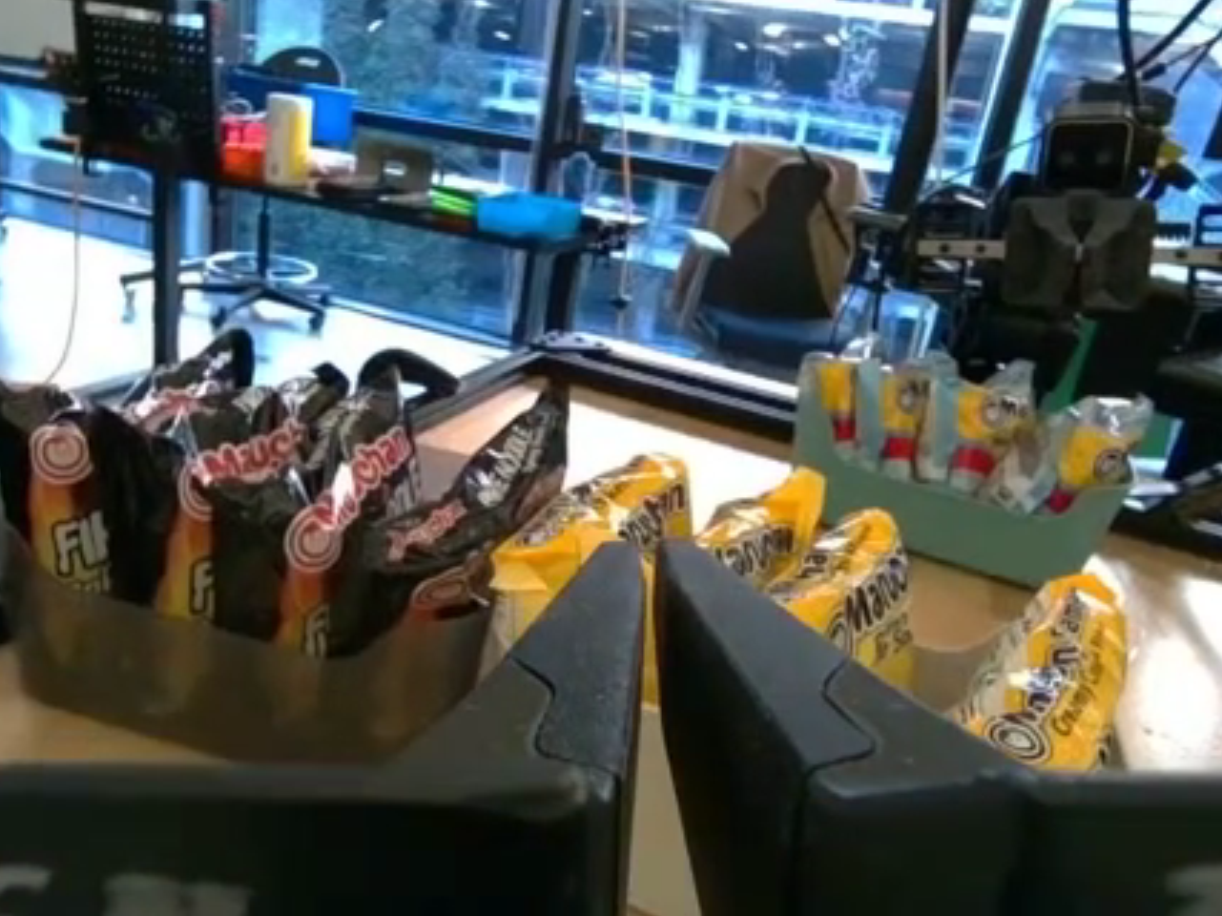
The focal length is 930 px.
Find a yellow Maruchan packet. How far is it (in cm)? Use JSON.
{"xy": [1040, 705], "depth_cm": 25.6}
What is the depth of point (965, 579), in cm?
56.9
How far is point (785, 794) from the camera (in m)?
0.06
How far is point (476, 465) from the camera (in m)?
0.35
